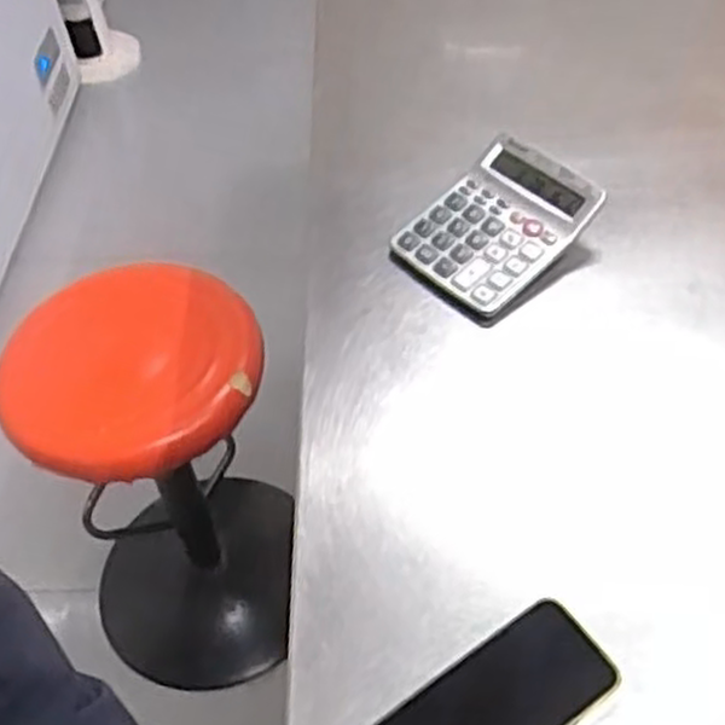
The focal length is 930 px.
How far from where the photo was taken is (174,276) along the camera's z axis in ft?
4.03

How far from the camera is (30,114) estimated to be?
2.21 meters

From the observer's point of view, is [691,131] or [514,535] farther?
[691,131]

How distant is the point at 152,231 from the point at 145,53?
1.691ft

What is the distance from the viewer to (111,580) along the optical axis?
5.059 feet

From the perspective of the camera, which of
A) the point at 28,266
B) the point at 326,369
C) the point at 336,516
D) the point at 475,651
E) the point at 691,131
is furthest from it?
the point at 28,266

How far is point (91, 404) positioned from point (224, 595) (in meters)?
0.57

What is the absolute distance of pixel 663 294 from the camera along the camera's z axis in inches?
33.22

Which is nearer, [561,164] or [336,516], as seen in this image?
[336,516]

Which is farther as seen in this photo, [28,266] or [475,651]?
[28,266]

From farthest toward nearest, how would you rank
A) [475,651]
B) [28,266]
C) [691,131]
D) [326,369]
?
1. [28,266]
2. [691,131]
3. [326,369]
4. [475,651]

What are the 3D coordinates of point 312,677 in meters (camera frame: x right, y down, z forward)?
(-0.035, 0.220, 0.655)

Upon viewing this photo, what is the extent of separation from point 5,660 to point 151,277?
86.4 cm

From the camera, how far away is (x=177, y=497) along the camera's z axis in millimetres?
1548

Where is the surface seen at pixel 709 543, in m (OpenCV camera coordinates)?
(0.308, 0.160, 0.819)

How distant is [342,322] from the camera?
884 millimetres

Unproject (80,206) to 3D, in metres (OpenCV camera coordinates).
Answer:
(-0.739, -0.411, 2.446)

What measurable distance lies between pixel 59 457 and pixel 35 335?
16.7 cm

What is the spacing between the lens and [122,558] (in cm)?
153.7

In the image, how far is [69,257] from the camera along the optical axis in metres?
2.43

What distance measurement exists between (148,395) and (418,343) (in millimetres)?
424

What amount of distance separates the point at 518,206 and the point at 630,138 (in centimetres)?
18.5

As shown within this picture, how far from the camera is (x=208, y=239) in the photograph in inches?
84.53
